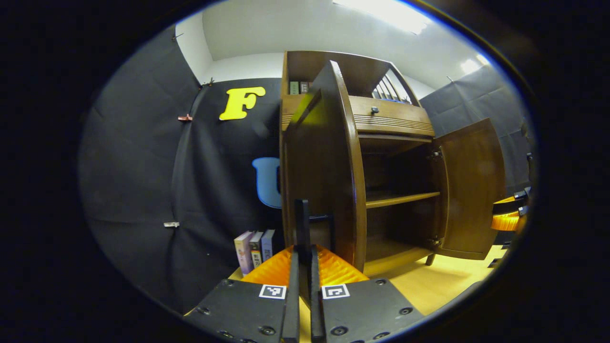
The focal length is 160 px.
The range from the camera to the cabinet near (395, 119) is 0.422 metres.
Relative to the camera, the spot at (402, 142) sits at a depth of 0.467 metres.
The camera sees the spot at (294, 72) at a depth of 0.692 metres.
